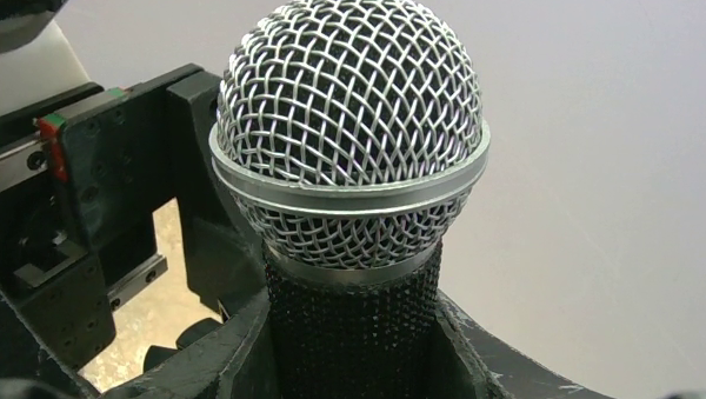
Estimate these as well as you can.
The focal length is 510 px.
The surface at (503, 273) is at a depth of 49 centimeters.
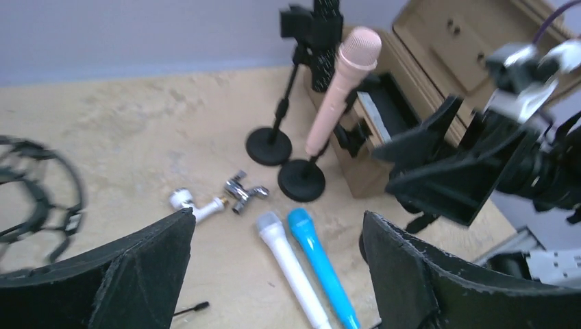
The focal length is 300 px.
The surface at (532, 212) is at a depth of 75 centimeters.
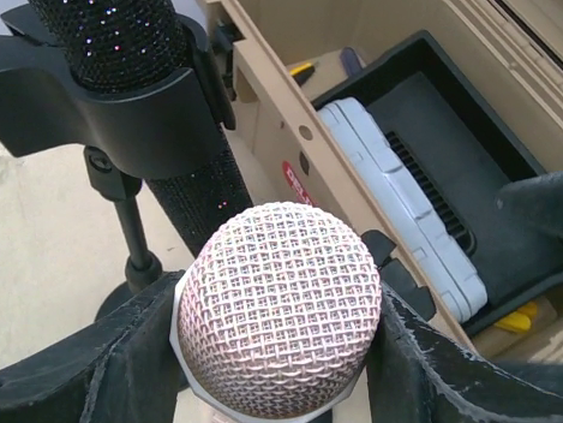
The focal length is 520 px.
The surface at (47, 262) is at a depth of 48 centimeters.
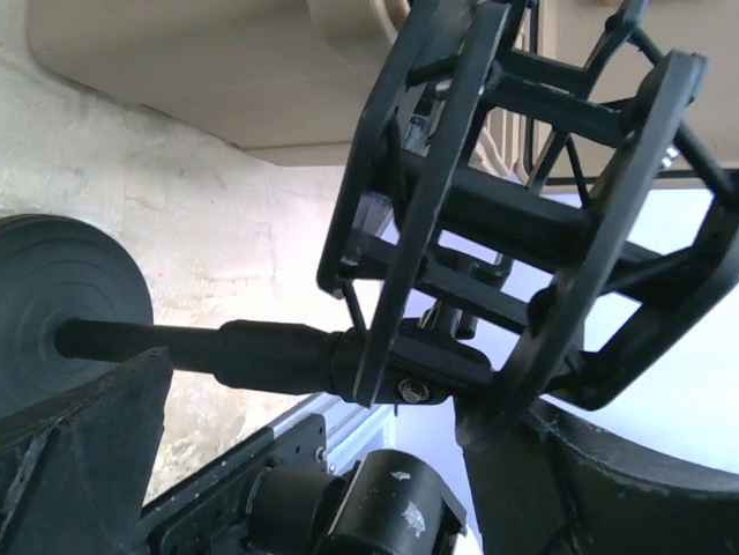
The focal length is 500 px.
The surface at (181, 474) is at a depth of 31 centimeters.
